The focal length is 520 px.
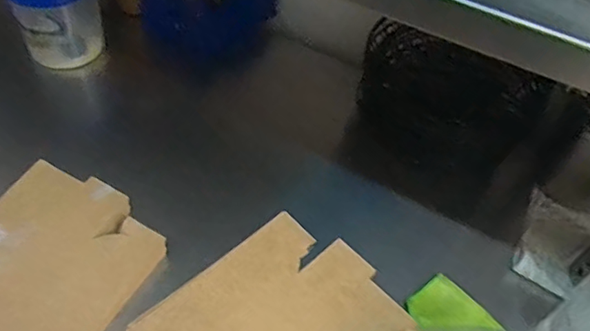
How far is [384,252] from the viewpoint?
774 millimetres

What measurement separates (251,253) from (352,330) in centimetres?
12.6

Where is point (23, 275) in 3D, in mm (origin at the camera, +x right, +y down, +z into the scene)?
(-262, 106, 469)

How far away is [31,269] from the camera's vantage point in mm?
473

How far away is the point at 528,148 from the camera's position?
2.339 feet

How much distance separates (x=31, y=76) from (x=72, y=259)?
358mm

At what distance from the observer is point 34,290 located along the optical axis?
461 millimetres

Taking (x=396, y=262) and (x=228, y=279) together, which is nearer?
(x=228, y=279)

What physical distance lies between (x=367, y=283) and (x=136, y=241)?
0.24 metres

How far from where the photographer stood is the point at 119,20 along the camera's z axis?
72.1 cm

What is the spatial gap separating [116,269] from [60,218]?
0.08 meters

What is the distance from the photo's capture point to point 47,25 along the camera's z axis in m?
0.64

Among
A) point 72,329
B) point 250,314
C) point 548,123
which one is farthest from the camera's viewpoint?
point 548,123

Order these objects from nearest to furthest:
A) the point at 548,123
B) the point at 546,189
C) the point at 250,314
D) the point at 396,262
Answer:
the point at 250,314, the point at 546,189, the point at 548,123, the point at 396,262

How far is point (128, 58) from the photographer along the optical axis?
75.1 cm

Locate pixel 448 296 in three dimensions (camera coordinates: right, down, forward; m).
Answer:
(0.151, 0.133, 0.541)

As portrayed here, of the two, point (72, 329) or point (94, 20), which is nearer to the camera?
point (72, 329)

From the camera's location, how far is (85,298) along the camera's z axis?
18.43 inches

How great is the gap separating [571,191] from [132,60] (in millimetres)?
589

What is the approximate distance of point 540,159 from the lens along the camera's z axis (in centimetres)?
70.9

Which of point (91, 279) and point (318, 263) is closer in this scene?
point (91, 279)

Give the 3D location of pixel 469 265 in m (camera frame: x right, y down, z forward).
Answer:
(0.238, 0.140, 0.754)

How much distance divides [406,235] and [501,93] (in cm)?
22.5
